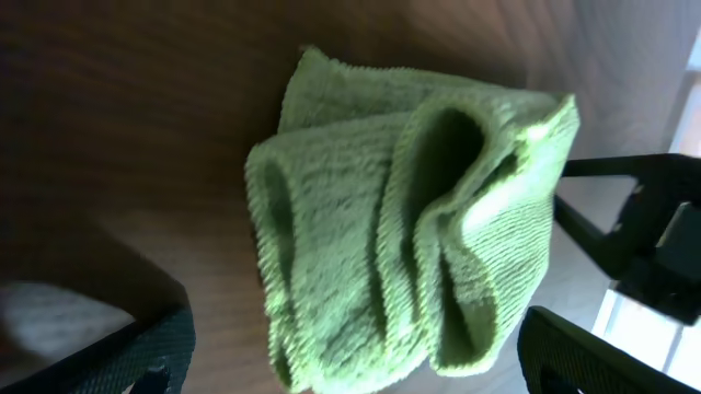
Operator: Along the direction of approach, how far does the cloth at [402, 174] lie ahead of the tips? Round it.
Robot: I'd say 2 cm.
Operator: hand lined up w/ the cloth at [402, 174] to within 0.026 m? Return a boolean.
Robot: false
